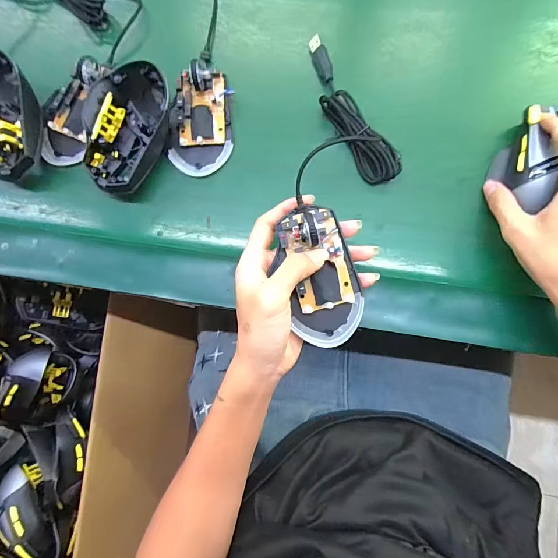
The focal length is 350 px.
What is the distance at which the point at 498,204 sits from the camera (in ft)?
0.986

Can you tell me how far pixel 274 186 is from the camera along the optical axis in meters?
0.346

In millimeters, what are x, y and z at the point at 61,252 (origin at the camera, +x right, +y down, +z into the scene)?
(-213, -26, 340)

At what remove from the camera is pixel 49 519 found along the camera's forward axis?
0.434m

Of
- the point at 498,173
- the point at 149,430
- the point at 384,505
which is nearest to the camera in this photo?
the point at 384,505

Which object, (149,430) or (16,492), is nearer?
(16,492)

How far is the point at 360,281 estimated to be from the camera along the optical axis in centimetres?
28.8

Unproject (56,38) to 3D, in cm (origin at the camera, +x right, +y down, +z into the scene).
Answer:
(-25.9, -28.1, 40.6)

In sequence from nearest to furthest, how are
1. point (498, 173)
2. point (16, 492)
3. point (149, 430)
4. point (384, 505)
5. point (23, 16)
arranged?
point (384, 505) < point (498, 173) < point (23, 16) < point (16, 492) < point (149, 430)

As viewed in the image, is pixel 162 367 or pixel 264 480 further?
pixel 162 367

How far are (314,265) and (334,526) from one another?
214mm

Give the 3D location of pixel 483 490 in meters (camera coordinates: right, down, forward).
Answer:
(0.190, 0.197, 0.324)

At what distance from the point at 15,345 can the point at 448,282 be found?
61.5 cm

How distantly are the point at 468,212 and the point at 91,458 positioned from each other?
52.7 cm

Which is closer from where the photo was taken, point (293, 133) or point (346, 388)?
point (293, 133)

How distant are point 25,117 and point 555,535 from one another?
141.9 cm

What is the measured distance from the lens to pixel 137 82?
1.075 ft

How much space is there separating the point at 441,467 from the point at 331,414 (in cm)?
10.7

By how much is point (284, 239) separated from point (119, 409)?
37.2 centimetres

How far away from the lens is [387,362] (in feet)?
1.417

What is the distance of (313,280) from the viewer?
0.923 ft

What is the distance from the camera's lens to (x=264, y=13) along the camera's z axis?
0.367 metres

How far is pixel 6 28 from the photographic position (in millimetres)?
374
